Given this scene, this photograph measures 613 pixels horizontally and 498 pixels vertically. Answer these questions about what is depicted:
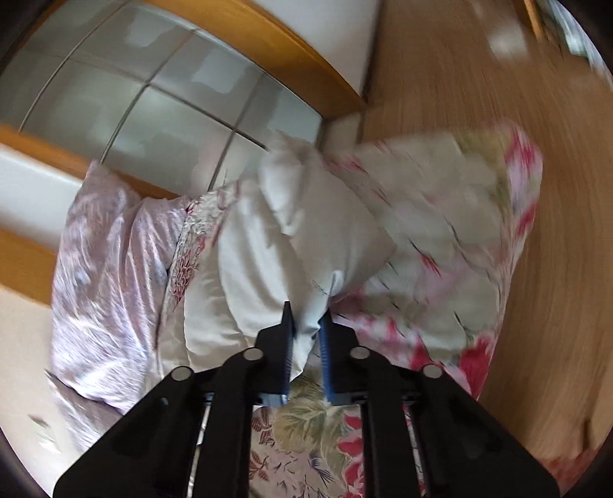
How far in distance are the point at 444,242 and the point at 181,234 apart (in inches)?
18.30

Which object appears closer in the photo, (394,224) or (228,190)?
(394,224)

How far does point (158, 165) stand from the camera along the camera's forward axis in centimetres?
79.7

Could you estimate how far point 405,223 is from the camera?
0.449 feet

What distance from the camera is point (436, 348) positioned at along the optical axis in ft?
0.319

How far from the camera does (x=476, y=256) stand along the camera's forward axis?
10.1cm

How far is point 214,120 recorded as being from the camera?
936 mm

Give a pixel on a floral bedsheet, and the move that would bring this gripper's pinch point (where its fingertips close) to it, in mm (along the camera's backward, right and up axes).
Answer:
(440, 229), offset (10, 76, 48)

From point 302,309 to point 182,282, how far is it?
1.145 ft

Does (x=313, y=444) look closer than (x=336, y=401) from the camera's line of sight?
No

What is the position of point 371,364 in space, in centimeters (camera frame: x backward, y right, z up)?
(-7.1, 2.2, -3.9)

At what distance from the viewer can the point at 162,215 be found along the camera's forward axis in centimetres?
41.3

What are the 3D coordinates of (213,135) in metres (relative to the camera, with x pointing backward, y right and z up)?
(-0.950, -0.431, 0.528)

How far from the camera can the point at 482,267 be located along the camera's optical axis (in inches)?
3.78

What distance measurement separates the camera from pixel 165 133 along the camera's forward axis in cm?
79.2

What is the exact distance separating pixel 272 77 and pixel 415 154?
137.6 centimetres

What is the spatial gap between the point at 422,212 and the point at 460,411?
4.43 inches

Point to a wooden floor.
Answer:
(498, 77)

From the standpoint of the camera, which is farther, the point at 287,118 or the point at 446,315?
the point at 287,118
